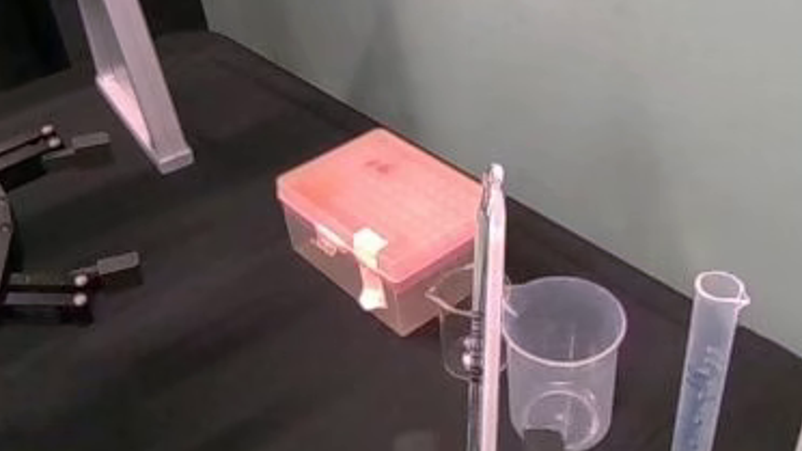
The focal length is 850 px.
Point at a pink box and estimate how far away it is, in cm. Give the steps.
Pixel: (376, 212)
Edges: (332, 278), (428, 153)
Size in the image = √((428 - 332)² + (278 - 153)²) = 158 px
True size ≈ 9.4 cm
Distance from the camera = focal length × true size / size in the image = 850 × 9.4 / 158 = 50.6 cm
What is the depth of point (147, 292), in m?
0.522
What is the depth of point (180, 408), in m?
0.443
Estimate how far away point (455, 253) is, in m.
0.457
